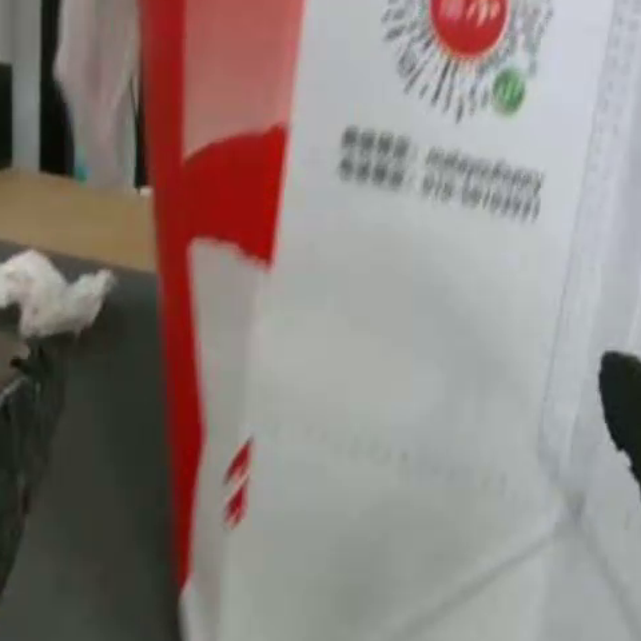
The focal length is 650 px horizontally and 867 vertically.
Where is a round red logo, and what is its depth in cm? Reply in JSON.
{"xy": [470, 4], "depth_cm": 17.2}
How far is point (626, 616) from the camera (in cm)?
20.3
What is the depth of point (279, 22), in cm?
18.0
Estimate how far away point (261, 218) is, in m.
0.19
